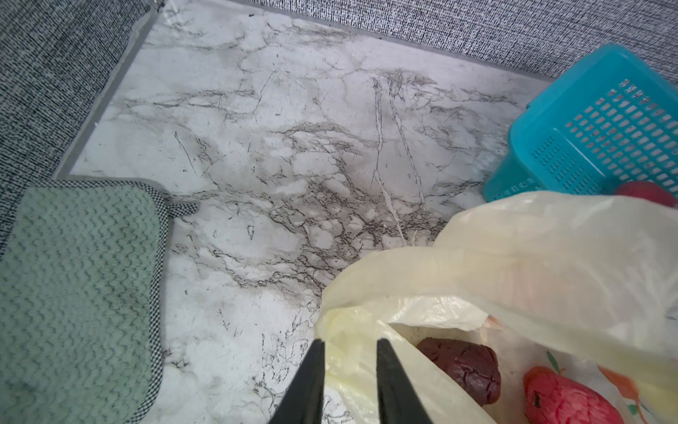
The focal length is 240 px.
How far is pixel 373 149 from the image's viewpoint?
0.32 m

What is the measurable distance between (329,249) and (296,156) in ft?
0.39

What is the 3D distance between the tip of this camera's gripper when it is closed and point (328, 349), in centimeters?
5.4

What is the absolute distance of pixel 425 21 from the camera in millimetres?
396

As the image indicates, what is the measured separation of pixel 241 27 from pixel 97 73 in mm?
210

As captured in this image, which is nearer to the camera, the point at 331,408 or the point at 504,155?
the point at 331,408

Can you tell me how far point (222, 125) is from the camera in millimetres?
301

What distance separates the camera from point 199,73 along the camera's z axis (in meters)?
0.32

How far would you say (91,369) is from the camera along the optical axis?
19.9 cm

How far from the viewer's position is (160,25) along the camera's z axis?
1.096 ft

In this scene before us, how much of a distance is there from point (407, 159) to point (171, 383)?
0.34m

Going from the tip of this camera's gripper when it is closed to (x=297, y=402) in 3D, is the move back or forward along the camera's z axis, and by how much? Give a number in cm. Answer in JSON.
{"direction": "back", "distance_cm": 3.2}

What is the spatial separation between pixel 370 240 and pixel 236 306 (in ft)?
0.52

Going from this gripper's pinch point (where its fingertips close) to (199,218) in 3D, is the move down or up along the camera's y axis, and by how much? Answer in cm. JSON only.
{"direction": "up", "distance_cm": 4.7}

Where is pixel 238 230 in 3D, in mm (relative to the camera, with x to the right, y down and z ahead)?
(-122, 16, 266)

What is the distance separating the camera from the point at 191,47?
1.083ft

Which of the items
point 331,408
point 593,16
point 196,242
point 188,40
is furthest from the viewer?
point 593,16

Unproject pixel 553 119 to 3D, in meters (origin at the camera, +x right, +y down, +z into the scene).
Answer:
(0.320, -0.140, 0.366)

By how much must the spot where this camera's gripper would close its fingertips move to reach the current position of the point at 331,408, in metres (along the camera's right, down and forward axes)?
(-0.015, 0.123, 0.133)

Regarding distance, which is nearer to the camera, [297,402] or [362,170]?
[297,402]

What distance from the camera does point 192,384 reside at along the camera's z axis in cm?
21.8

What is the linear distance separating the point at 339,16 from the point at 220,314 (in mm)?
455

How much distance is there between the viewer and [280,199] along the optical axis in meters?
0.28

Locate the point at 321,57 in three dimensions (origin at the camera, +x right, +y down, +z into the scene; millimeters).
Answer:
(-38, -225, 359)

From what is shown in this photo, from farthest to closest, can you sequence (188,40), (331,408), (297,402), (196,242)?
(188,40)
(196,242)
(331,408)
(297,402)

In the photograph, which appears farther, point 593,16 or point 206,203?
point 593,16

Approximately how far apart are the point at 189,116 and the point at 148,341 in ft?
0.79
